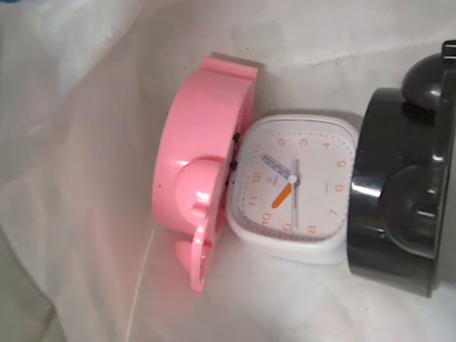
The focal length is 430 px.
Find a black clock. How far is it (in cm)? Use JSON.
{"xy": [403, 184], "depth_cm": 19.3}
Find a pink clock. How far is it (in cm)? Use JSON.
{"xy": [201, 171], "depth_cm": 24.1}
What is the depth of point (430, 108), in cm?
20.1
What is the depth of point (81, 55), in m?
0.149
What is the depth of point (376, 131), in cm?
20.7
